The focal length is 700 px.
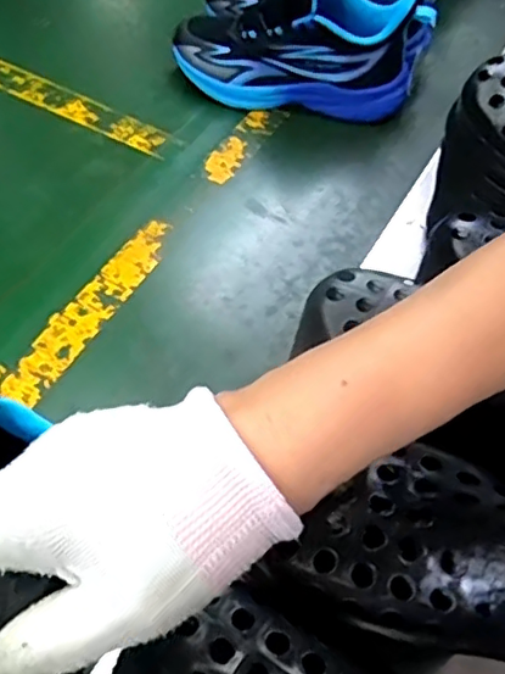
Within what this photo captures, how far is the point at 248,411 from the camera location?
228mm

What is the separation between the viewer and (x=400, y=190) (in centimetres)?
68.7

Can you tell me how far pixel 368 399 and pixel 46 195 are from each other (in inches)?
20.23

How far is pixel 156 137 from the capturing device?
71.4 centimetres

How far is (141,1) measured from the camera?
979mm

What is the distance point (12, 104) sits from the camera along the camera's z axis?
72.9 centimetres

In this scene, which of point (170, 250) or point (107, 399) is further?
point (170, 250)

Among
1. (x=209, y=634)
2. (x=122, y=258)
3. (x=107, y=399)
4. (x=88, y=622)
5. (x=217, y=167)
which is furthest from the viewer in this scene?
(x=217, y=167)

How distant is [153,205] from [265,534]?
49.1 cm

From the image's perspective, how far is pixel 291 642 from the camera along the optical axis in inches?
10.96

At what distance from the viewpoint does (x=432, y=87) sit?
797 mm

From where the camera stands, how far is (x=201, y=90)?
2.482ft

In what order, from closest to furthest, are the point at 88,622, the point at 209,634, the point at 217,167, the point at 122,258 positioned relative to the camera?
the point at 88,622 → the point at 209,634 → the point at 122,258 → the point at 217,167

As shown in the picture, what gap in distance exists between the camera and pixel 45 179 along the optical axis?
670 mm

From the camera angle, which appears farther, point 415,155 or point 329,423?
point 415,155

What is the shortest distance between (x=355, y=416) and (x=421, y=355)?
0.104ft

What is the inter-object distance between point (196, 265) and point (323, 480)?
41.9 cm

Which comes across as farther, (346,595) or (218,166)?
(218,166)

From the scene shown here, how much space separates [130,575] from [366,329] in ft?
0.374

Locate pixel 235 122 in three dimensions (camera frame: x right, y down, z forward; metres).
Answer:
(-0.019, -0.232, 0.756)

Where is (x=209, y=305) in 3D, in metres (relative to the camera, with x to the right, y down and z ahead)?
(-0.037, -0.027, 0.599)

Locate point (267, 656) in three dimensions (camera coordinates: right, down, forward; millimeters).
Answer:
(6, 125, 272)

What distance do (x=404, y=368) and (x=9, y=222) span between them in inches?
19.68
